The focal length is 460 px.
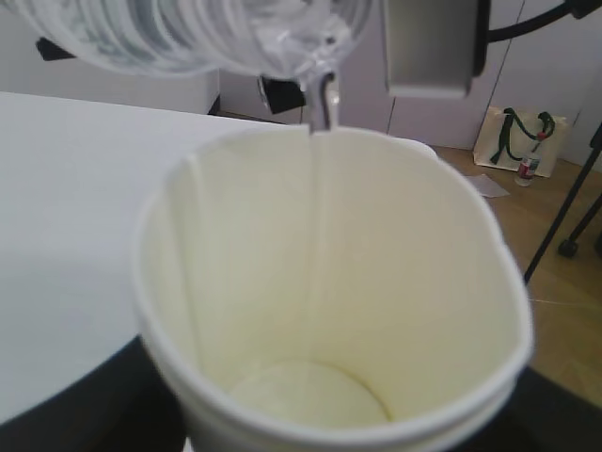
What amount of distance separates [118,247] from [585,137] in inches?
90.37

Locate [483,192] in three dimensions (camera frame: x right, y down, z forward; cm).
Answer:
(71.2, -7.1, 182.1)

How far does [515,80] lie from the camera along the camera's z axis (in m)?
1.953

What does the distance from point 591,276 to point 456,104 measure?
35.55 inches

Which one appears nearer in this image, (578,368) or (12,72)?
(12,72)

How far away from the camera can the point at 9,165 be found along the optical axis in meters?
0.379

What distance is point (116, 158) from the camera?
1.329ft

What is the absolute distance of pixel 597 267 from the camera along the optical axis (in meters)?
1.475

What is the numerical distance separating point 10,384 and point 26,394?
0.010 meters

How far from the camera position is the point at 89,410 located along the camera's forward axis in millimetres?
63

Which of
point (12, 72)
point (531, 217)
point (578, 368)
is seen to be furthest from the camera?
point (531, 217)

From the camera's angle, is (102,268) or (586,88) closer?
(102,268)

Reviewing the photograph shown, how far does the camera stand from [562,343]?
1195mm

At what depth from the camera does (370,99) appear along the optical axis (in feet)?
6.585

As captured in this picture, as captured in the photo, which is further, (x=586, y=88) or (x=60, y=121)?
(x=586, y=88)

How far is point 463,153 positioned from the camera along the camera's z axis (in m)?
2.099

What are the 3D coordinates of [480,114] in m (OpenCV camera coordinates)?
(0.783, -0.421, 2.037)

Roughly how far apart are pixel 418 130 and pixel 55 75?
5.339 ft

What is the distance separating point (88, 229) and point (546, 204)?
6.004 ft

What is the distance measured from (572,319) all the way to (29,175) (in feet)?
4.431

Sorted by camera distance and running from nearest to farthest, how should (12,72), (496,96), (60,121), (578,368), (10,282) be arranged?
(10,282), (60,121), (12,72), (578,368), (496,96)

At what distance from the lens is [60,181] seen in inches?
14.47

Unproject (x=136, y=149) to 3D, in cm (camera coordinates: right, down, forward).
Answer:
(-14.9, -5.6, 42.3)
